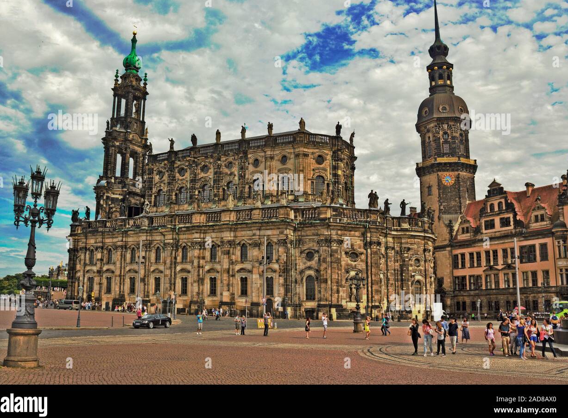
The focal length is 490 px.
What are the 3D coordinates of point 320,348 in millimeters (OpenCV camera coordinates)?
(1822, 6899, 24526)

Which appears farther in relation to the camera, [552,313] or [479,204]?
[479,204]

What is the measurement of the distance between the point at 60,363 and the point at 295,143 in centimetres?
4849

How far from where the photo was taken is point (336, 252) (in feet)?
178

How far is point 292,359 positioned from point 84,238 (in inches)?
2261

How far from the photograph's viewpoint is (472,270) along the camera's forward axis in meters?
73.4

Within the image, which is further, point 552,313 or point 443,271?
point 443,271

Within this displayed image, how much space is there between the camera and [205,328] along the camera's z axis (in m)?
39.2

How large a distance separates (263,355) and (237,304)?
118 feet

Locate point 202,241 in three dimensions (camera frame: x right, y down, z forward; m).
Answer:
(-9.90, 3.90, 59.62)

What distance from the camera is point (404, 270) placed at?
188ft

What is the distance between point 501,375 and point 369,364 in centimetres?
459

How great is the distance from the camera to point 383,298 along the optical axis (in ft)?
181

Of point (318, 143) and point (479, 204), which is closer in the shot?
point (318, 143)

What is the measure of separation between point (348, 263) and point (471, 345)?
27.2 metres

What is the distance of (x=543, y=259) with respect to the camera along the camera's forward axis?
208 ft

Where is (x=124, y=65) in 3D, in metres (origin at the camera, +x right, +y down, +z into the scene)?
(-25.62, -23.08, 78.87)

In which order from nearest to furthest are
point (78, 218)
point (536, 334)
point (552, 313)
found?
point (536, 334)
point (552, 313)
point (78, 218)

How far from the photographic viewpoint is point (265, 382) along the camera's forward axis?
13.5 m

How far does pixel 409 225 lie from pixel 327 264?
478 inches

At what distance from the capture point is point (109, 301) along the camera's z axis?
65.2 m

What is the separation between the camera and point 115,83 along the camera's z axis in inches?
3067

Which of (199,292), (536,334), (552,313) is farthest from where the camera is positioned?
(199,292)
